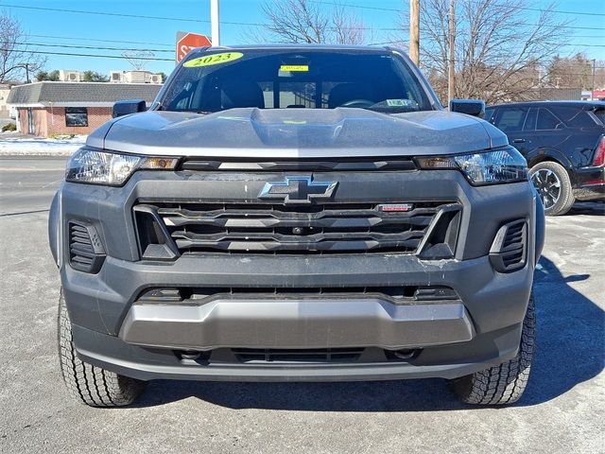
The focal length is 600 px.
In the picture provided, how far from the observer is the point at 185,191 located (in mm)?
2357

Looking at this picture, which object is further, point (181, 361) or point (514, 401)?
point (514, 401)

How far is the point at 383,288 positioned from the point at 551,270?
402cm

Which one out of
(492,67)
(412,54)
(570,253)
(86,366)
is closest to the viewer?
(86,366)

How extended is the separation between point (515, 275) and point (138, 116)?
1940mm

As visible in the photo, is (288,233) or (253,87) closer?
(288,233)

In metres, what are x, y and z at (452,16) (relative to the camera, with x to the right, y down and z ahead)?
(6.47, -9.08, 25.84)

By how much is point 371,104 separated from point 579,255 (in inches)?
155

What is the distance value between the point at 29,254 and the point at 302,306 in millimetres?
5125

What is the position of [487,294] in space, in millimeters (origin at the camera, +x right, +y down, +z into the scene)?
(740, 271, 2398)

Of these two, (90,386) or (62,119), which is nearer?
(90,386)

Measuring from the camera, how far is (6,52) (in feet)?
185

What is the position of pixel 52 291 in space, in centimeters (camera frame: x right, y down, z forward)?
(-214, 55, 512)

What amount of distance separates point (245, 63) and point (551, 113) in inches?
266

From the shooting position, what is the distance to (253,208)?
238 cm

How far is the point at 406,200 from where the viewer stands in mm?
2381

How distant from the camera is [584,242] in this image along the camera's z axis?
23.7 ft

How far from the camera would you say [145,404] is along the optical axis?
10.3 ft

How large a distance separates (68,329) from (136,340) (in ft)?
1.97

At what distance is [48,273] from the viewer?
5.71 meters

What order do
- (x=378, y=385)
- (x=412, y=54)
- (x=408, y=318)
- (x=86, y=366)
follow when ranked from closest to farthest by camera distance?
(x=408, y=318) < (x=86, y=366) < (x=378, y=385) < (x=412, y=54)

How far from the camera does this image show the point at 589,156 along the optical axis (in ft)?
28.8

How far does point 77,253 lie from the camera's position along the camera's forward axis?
2.49 meters
